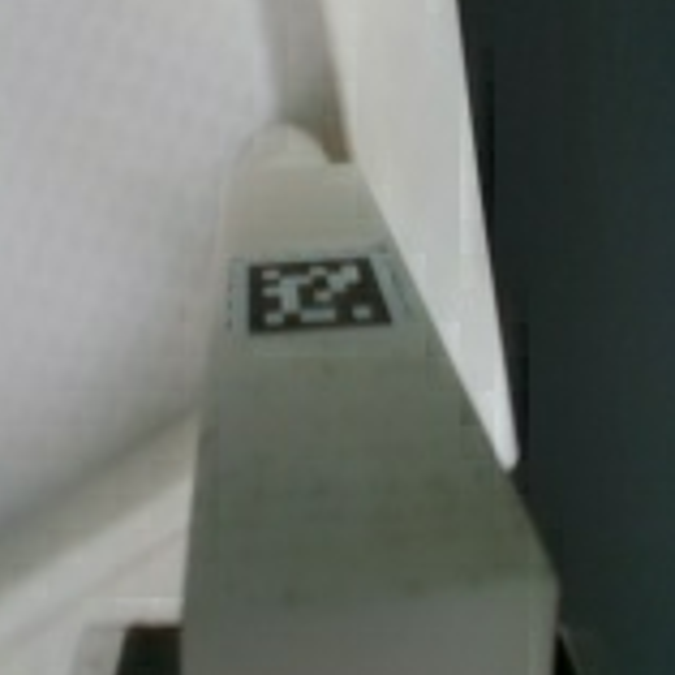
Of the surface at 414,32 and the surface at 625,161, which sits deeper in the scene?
surface at 625,161
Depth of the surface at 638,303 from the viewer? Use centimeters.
20.6
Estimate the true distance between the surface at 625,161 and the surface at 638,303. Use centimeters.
2.5
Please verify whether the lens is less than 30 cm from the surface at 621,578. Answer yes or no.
yes
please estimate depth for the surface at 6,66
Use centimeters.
16.6
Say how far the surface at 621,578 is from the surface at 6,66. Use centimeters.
19.8
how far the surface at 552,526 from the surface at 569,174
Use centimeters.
6.1
